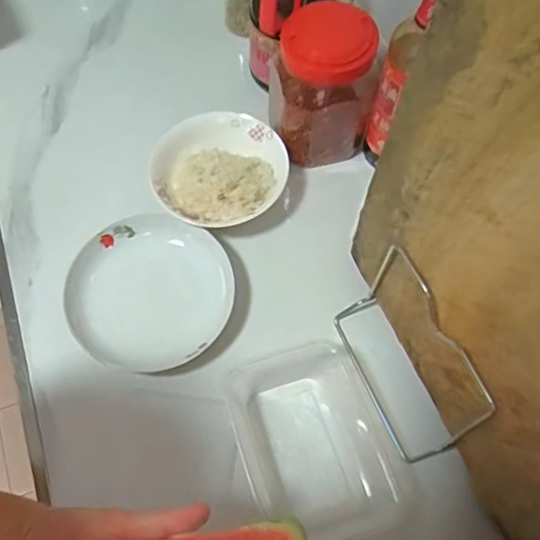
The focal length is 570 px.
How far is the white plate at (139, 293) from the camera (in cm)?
59.9
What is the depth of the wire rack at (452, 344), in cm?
50.5
